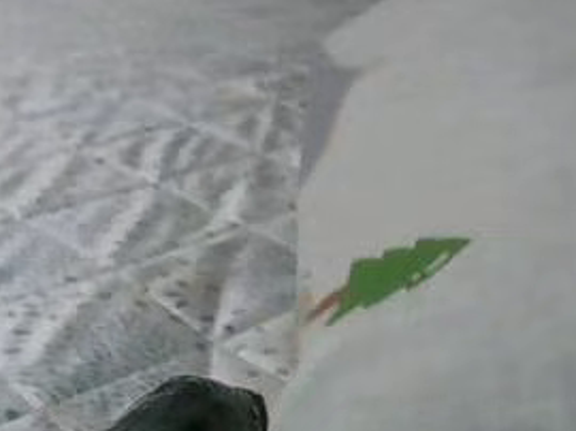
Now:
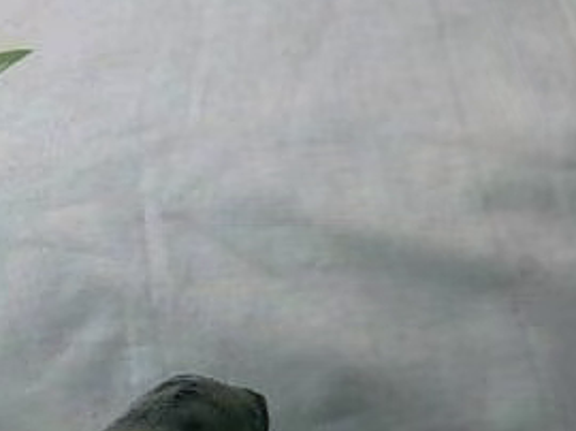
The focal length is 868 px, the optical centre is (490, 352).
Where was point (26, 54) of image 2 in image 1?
[466, 243]
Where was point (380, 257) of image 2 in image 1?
out of view
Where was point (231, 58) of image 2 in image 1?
out of view
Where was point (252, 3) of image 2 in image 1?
out of view
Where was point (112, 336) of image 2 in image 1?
out of view
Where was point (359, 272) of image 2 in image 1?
out of view
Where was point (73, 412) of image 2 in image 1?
out of view
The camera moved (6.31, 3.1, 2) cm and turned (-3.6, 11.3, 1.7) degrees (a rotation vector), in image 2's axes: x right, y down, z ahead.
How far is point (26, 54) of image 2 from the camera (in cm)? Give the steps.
Same point in image 1: (466, 243)
Lens distortion: small
With the camera's turn undone = (466, 243) rotated by (3.6, -11.3, -1.7) degrees = (286, 187)
Parallax in x = 286 - 26 = 260 px
Pixels from centre = 286 - 490 = -204 px
Depth = (focal length * move right - pixels from centre * move ahead) / parallax = (868 * 6.31 - (-204) * 2) / 260 = (5477.08 - (-408)) / 260 = 5885.08 / 260 = 22.6 cm
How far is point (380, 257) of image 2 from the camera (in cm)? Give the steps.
Same point in image 1: out of view, so can't triangulate
Depth ≈ 19.2 cm
